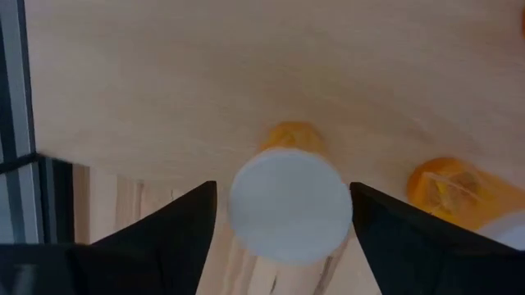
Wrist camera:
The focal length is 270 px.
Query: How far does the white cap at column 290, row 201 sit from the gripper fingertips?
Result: About 2 cm
